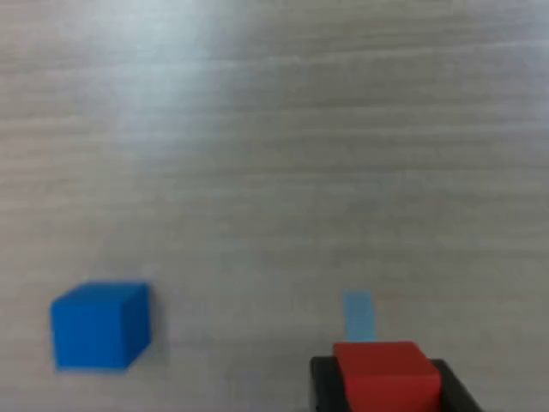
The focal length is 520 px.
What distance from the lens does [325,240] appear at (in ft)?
0.632

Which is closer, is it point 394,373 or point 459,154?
point 394,373

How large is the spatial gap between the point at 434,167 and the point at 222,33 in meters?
0.088

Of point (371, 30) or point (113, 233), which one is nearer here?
point (371, 30)

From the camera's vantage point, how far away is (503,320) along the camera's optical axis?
192 mm

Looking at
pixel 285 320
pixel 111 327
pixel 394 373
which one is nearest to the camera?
pixel 394 373

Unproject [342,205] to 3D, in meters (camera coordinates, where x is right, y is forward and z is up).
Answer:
(0.025, 0.190, 0.001)

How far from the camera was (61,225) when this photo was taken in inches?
7.92

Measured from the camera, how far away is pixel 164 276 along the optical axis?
7.91 inches

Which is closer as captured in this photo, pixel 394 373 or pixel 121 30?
pixel 394 373

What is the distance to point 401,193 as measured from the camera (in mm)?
187

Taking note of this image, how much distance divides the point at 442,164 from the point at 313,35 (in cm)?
6.3

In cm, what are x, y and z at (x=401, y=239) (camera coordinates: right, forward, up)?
(4.6, 19.0, -1.1)

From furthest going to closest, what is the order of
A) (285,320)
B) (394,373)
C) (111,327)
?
(285,320), (111,327), (394,373)

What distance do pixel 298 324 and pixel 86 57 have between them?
125mm

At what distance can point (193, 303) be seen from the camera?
0.202 m

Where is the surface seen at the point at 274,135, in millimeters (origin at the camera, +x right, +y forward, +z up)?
(0, 188, 26)

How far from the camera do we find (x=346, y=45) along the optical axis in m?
0.180

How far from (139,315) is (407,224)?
103mm

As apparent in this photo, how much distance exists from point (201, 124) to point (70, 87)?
0.162 ft

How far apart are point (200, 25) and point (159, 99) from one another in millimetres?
29

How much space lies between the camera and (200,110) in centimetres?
18.9

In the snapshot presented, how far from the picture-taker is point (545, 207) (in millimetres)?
183
